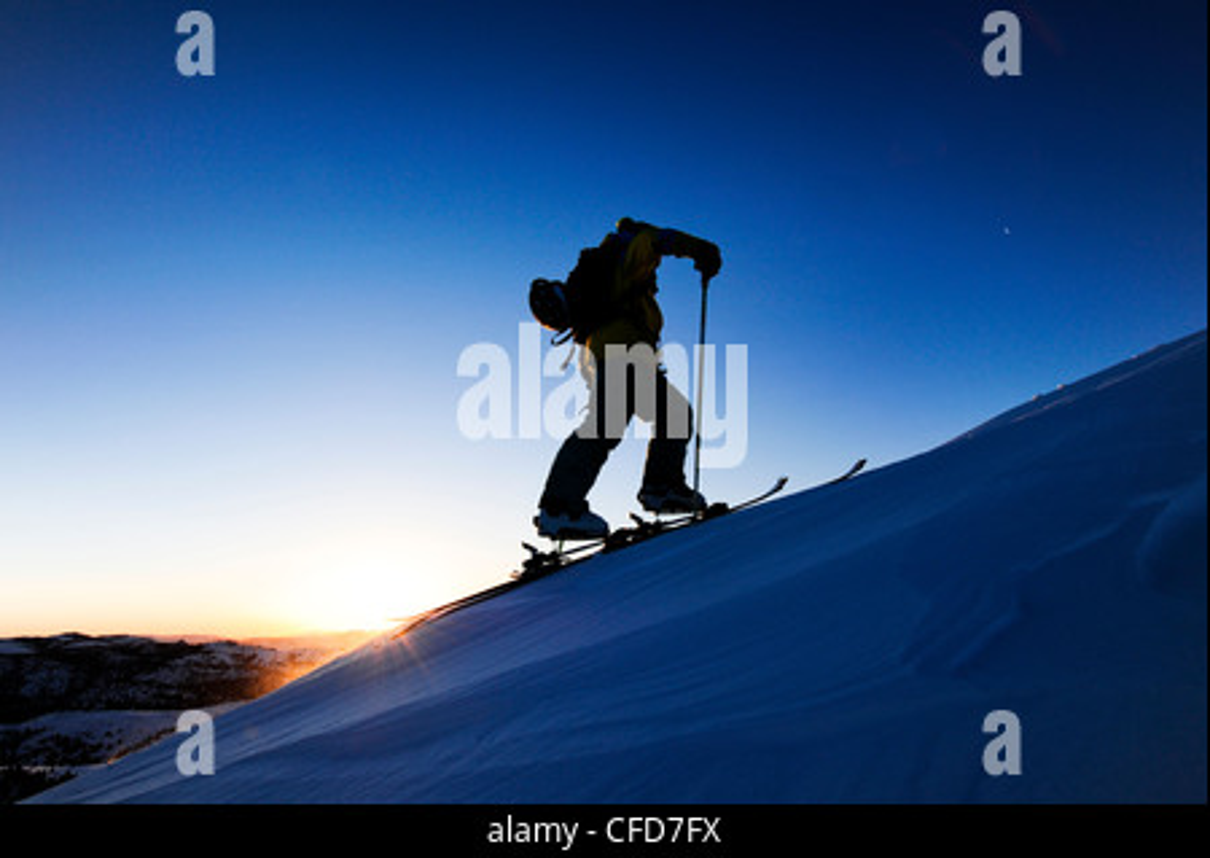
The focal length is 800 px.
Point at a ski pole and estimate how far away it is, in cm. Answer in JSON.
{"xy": [700, 388], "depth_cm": 446.7}
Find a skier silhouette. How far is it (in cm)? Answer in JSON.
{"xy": [627, 388], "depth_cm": 371.8}
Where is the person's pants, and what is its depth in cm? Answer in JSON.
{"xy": [611, 423], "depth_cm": 367.8}
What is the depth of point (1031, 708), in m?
1.35
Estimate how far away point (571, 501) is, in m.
3.64
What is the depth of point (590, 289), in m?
3.77
